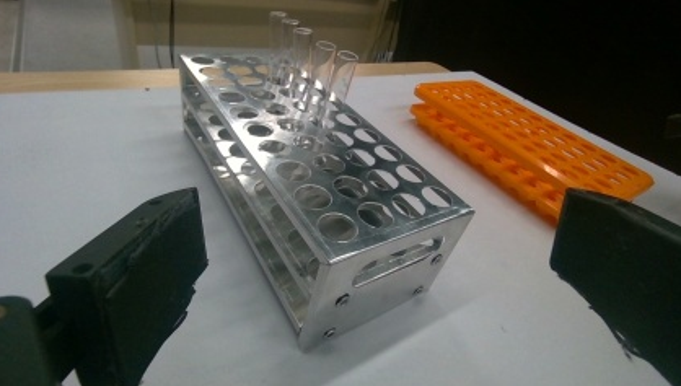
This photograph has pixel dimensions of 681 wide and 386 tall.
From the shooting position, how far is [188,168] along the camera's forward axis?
297mm

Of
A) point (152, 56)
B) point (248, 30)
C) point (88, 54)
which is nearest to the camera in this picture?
point (152, 56)

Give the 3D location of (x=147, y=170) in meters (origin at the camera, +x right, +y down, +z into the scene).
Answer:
(-0.156, -0.018, 0.285)

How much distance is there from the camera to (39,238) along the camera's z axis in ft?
0.713

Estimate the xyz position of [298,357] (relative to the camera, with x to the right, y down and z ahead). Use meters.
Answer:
(-0.022, 0.089, 0.190)

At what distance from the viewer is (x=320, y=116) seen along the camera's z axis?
255 mm

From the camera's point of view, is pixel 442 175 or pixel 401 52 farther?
pixel 401 52

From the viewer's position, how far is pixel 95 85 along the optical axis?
1.357 ft

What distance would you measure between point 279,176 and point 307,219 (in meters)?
0.034

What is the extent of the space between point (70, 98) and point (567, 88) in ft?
4.190

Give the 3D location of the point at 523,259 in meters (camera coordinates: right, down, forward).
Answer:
(0.153, 0.056, 0.293)

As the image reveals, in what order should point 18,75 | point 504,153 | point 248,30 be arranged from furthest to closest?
point 248,30, point 18,75, point 504,153

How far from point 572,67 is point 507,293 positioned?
3.722ft

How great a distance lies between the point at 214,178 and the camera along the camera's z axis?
0.906 ft

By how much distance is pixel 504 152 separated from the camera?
35.5 cm

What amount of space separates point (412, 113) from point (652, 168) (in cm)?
35.7

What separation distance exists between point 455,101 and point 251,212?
0.959ft

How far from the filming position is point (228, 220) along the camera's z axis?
0.261 m

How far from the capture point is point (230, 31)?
154.9 centimetres

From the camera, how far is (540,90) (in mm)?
1194

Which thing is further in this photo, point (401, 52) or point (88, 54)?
point (88, 54)

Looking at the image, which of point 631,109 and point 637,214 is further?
point 631,109

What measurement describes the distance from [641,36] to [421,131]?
935 mm
